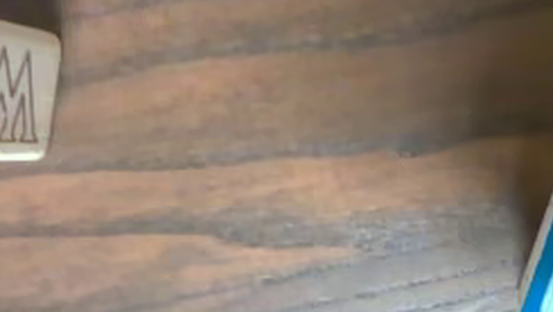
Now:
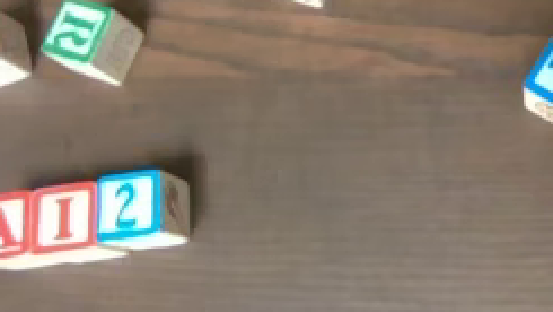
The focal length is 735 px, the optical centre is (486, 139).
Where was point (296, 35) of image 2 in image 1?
[8, 226]
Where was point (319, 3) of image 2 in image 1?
[30, 153]
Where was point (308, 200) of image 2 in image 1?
out of view
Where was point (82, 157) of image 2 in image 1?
out of view
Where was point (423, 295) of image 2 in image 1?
out of view
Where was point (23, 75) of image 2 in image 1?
out of view
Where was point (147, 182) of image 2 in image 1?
out of view
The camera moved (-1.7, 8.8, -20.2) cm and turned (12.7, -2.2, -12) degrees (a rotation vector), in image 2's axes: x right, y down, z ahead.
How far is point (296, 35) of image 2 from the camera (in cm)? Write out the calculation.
In image 1: (8, 226)
Lens distortion: too large to triangulate
Depth by eye: about 37.3 cm
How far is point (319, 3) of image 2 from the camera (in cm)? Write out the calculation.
In image 1: (30, 153)
Lens distortion: too large to triangulate
Depth by eye: about 37.2 cm
